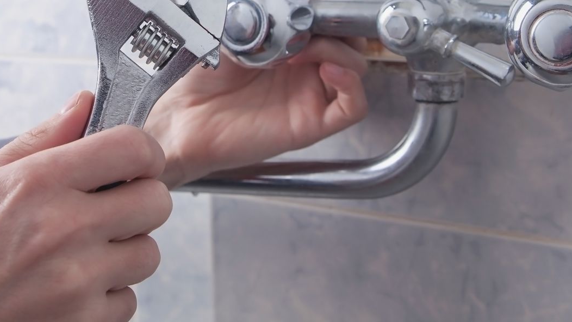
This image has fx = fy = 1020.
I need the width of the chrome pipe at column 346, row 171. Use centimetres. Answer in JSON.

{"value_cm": 2.1}

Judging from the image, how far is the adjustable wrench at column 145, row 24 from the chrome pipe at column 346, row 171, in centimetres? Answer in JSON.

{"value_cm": 16.3}

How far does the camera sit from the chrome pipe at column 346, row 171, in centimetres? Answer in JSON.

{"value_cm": 55.4}

